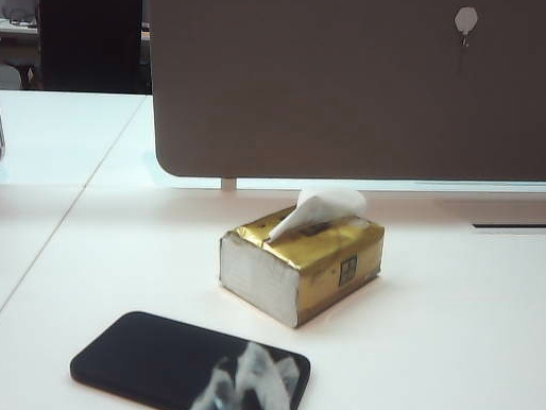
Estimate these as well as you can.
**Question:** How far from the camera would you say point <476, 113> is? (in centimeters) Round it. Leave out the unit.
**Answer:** 70

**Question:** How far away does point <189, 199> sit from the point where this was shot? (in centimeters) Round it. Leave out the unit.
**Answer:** 67

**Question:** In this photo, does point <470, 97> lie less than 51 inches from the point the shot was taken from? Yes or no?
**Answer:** yes

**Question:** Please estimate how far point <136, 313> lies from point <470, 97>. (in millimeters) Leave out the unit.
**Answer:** 546

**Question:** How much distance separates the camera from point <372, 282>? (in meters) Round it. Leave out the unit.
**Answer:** 0.49

